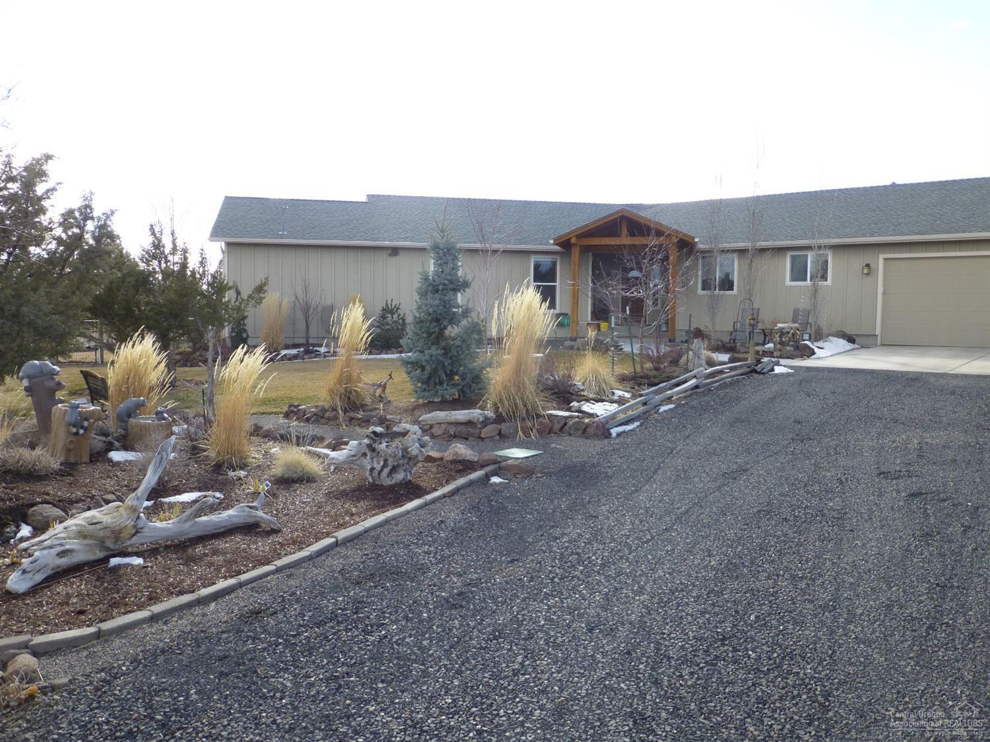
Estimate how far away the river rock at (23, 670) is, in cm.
322.3
